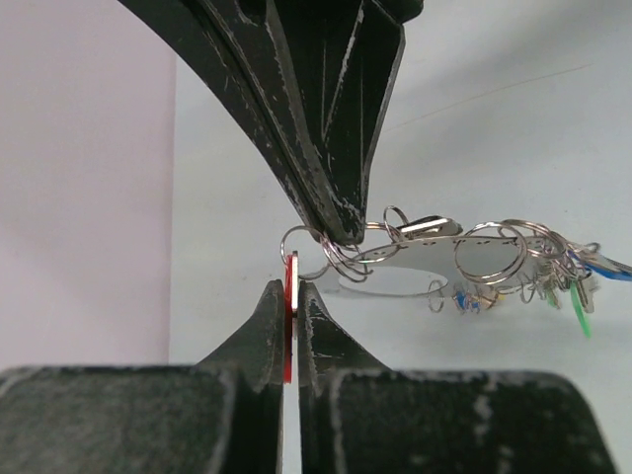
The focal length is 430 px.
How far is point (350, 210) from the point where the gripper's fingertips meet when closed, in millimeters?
34

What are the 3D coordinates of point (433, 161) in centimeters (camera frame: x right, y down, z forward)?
(11.1, -7.2, 40.8)

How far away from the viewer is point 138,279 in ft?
2.228

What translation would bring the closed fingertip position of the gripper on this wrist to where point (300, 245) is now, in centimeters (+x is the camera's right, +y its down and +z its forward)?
(-1.1, -0.9, 36.6)

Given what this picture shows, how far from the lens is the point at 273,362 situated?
81mm

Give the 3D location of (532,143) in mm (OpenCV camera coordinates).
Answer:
(177, -76, 353)

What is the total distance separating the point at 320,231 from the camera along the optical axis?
0.483 feet

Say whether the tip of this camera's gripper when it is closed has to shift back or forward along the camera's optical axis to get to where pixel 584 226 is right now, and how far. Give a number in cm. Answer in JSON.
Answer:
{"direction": "forward", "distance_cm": 17.5}

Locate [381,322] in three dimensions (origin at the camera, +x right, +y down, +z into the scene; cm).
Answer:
(6.5, 8.6, 43.0)

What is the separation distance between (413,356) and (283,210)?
0.787ft

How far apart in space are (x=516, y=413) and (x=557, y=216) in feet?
1.146

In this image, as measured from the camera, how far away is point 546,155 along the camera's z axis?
34.4cm

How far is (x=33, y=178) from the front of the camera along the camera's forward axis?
1.889 feet

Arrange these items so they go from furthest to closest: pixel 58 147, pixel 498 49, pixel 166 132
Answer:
pixel 166 132, pixel 58 147, pixel 498 49

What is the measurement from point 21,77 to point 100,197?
0.636ft

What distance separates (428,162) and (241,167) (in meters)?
0.291

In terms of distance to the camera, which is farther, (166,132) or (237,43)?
(166,132)

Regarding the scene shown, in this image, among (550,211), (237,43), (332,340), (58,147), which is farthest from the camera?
(58,147)

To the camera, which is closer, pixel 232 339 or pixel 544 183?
pixel 232 339

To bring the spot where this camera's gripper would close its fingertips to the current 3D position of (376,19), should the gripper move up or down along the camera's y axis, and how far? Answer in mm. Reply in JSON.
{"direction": "up", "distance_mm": 92}

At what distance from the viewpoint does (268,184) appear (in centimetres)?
56.4

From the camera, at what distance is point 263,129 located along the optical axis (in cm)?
13.6

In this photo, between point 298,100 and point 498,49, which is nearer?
point 298,100

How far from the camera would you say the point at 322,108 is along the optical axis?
0.131 m

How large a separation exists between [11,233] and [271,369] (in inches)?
24.50

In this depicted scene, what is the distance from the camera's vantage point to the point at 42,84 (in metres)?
0.595

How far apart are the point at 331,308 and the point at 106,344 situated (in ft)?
1.254
